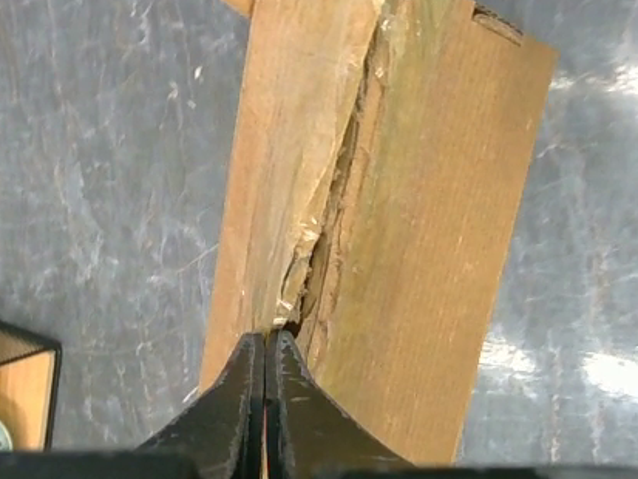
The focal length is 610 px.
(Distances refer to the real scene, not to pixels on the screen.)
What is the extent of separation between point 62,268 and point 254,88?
39.7 cm

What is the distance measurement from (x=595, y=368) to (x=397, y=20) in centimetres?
31.7

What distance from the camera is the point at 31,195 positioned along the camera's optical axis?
1.658 ft

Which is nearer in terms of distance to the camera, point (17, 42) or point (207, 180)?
point (207, 180)

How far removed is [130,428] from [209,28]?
1.066 feet

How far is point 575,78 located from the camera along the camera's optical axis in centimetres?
37.6

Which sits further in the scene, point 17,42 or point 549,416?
point 17,42

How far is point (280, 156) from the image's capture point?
0.15 meters

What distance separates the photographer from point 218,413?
3.59 inches

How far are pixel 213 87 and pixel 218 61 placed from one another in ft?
0.06

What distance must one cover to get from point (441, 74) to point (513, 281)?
0.872 feet

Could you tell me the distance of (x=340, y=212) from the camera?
14.2cm

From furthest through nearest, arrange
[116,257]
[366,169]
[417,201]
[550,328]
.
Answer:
[116,257] → [550,328] → [417,201] → [366,169]

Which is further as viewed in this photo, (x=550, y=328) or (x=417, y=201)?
(x=550, y=328)

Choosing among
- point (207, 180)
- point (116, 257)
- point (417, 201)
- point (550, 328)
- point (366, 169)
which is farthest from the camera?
point (116, 257)

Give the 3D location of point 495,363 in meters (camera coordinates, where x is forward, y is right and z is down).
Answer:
(0.399, 0.114, 0.081)

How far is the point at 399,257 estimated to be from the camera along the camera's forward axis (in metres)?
0.16

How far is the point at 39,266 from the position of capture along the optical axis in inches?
19.98

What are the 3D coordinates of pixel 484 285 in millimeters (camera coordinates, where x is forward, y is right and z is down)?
(203, 54, 15)

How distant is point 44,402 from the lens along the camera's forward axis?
500 millimetres

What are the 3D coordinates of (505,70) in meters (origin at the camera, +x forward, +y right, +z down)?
(0.175, 0.052, -0.047)

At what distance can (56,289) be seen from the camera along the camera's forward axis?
0.50 meters

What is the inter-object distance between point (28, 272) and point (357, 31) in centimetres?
46.8
